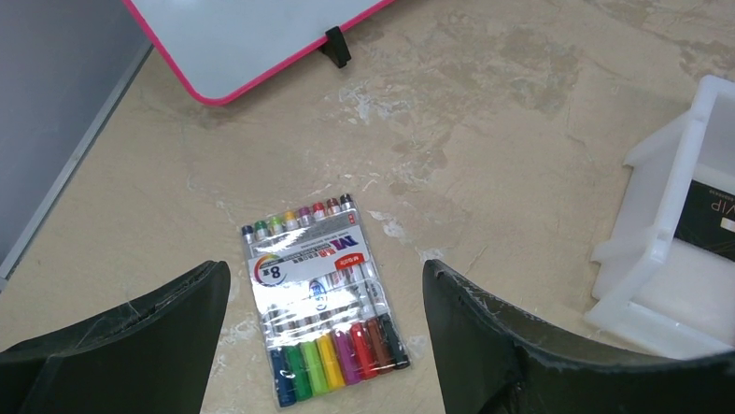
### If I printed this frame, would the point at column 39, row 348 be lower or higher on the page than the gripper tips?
lower

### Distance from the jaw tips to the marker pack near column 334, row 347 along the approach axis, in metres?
0.039 metres

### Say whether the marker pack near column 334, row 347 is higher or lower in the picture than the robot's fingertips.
lower

